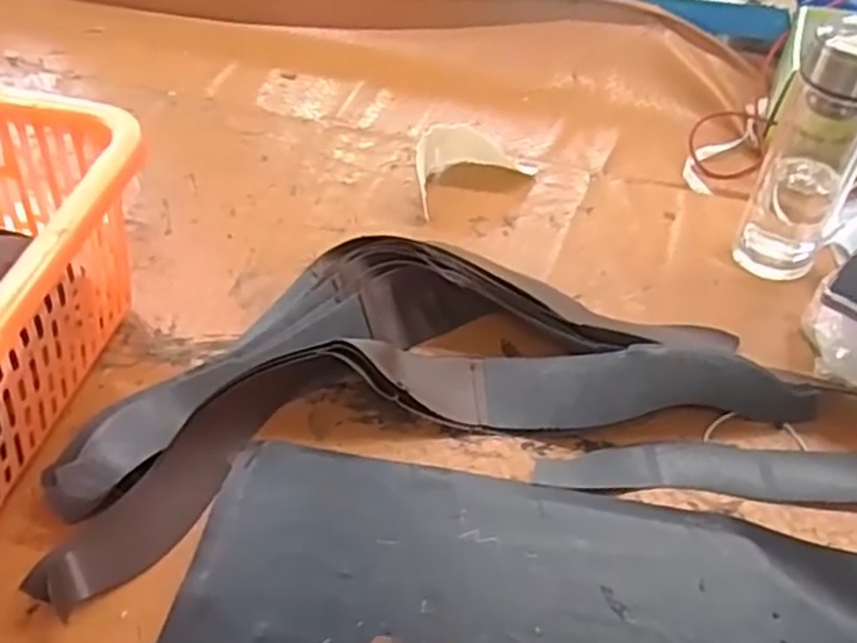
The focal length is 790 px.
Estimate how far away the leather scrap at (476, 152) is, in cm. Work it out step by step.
Opposite edges: (422, 213), (537, 167)
True span: about 11.6 cm
Span in the image = sqrt((537 - 422)^2 + (213 - 167)^2) = 124 px
Depth = focal length * true span / span in the image = 790 * 11.6 / 124 = 73.9 cm
